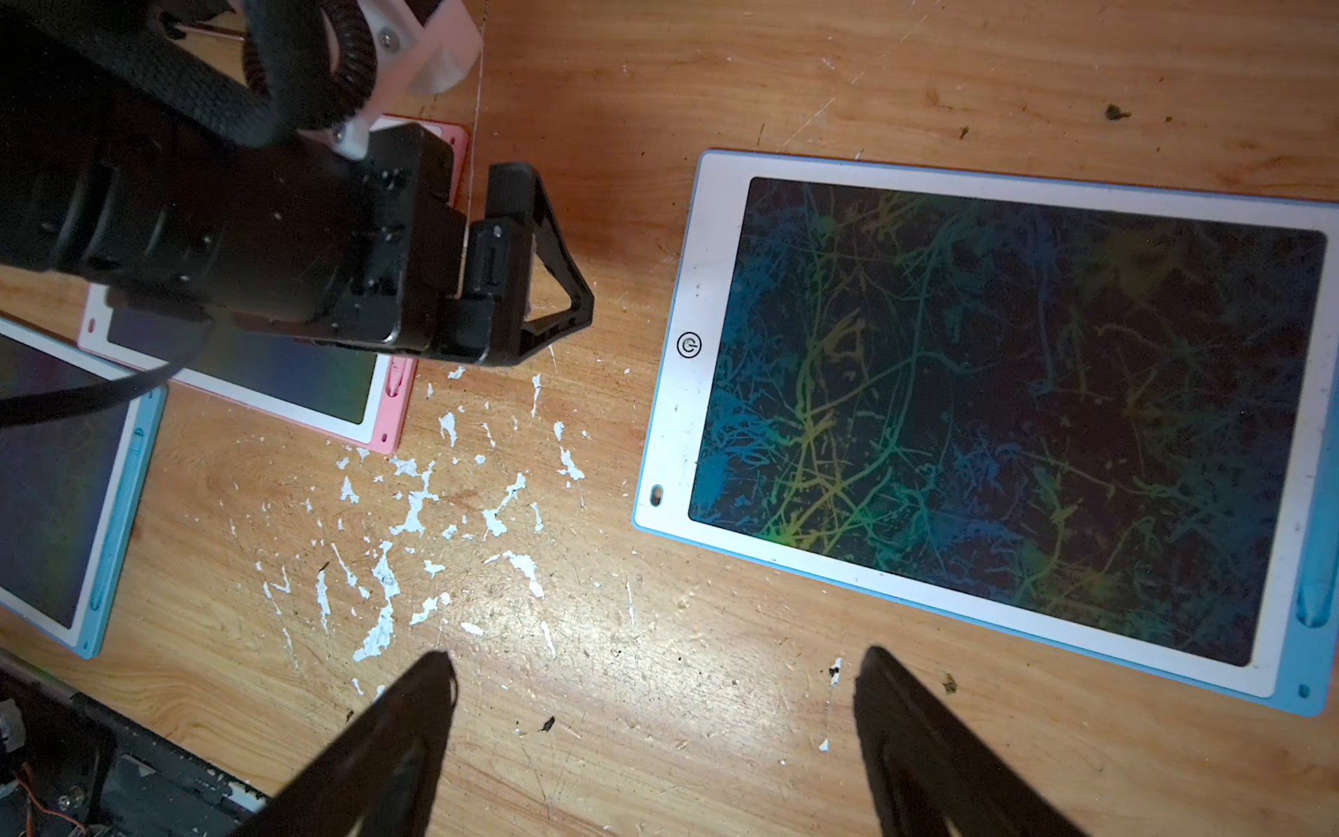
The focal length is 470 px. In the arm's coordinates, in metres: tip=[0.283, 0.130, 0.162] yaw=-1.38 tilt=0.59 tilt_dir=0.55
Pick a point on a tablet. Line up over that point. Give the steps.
Tablet: at (992, 411)
Spot straight below the gripper: (725, 544)
Gap right in the picture ≈ 0.120 m
Gap up in the picture ≈ 0.060 m
Picture right, in the arm's axes = (cos(yaw), sin(yaw)) = (cos(-1.38), sin(-1.38)) = (0.190, -0.982)
Picture up, in the arm's axes = (-sin(yaw), cos(yaw)) = (0.982, 0.190)
Move = gap right · picture right + gap up · picture up = 0.120 · (0.190, -0.982) + 0.060 · (0.982, 0.190) = (0.082, -0.106) m
Target = tip + move = (0.283, 0.130) + (0.082, -0.106) = (0.365, 0.024) m
Length of the move = √(0.082² + (-0.106)²) = 0.134 m
Lined up before moving (within 0.02 m)? 0.134 ≥ 0.02, so no
